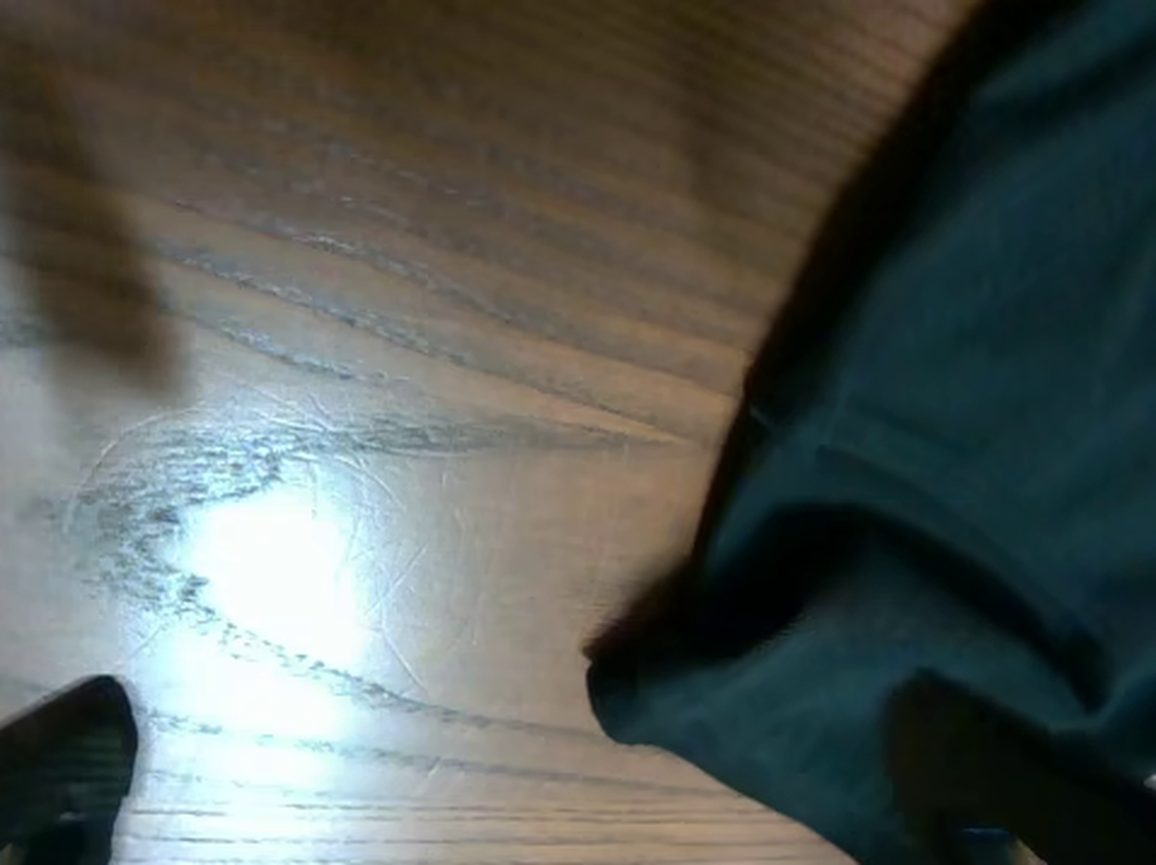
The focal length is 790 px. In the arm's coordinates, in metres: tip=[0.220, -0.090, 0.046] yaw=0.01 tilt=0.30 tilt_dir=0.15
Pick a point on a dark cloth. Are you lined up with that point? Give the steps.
Dark cloth: at (992, 523)
Going straight down, the gripper lands at: (414, 495)
Error right in the image ≈ 0.139 m
Error up in the image ≈ -0.025 m
Image right, in the arm's axes = (cos(yaw), sin(yaw)) = (cos(0.01), sin(0.01)) = (1.000, 0.010)
Image up, in the arm's axes = (-sin(yaw), cos(yaw)) = (-0.010, 1.000)
Move = error right × image right + error up × image up = 0.139 × (1.000, 0.010) + (-0.025) × (-0.010, 1.000) = (0.139, -0.024) m
Target = tip + move = (0.220, -0.090) + (0.139, -0.024) = (0.359, -0.114) m
Length of the move = √(0.139² + (-0.024)²) = 0.141 m
Lined up (within 0.02 m)? 0.141 ≥ 0.02, so no
